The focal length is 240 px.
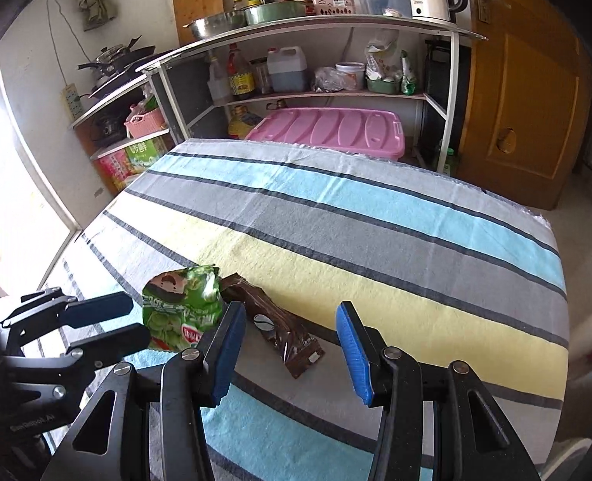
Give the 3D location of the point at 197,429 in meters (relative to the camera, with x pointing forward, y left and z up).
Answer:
(0.044, 0.026, -0.050)

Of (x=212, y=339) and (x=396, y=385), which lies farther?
(x=212, y=339)

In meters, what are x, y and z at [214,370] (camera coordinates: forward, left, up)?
(0.069, 0.027, -0.044)

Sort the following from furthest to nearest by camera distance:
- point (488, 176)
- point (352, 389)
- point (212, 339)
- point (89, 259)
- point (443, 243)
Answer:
1. point (488, 176)
2. point (89, 259)
3. point (443, 243)
4. point (352, 389)
5. point (212, 339)

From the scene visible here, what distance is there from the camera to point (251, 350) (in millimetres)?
136

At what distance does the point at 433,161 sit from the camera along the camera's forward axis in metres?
0.904

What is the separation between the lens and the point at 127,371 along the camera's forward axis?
0.190ft

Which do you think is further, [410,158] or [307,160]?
[410,158]

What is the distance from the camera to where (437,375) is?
6.6cm

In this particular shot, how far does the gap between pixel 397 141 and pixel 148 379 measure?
77.3 cm

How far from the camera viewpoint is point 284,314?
13.2 centimetres

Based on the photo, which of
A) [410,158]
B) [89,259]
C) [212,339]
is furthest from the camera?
[410,158]

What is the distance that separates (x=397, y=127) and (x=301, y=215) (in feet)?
2.339

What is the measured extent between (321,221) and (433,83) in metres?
1.019

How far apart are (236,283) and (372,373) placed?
0.352ft

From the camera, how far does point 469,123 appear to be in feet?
2.198

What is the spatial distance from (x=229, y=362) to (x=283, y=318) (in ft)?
0.171

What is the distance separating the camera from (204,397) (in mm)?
59

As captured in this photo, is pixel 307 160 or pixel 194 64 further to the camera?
pixel 194 64

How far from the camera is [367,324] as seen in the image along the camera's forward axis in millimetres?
137

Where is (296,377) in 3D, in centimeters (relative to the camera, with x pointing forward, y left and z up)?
(12.1, -0.1, -7.8)

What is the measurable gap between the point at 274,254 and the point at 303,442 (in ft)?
0.440

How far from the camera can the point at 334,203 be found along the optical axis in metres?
0.213
